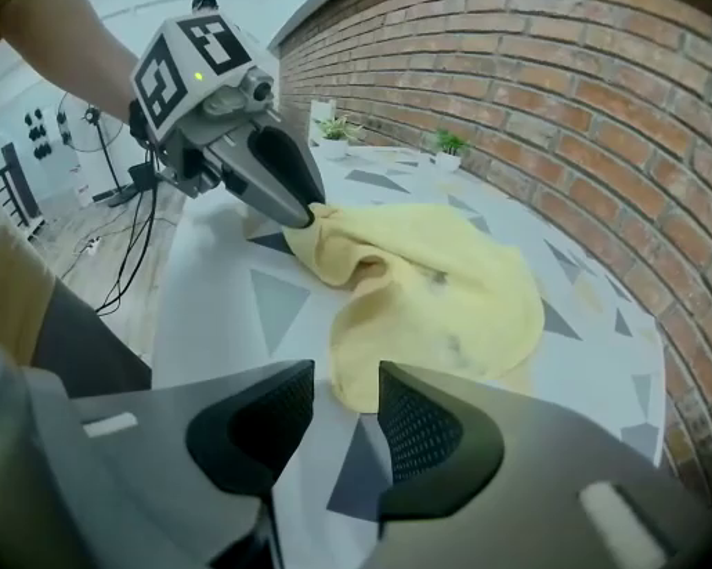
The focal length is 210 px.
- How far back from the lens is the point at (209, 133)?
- Approximately 10.4cm.
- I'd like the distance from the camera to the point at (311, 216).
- 16.8cm from the camera.
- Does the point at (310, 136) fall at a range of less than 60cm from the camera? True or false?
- False.
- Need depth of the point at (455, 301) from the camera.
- 16.2cm.
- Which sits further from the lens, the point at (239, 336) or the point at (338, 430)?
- The point at (239, 336) is deeper.
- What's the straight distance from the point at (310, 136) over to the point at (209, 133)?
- Close to 134.6cm.
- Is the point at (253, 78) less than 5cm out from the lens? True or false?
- False.
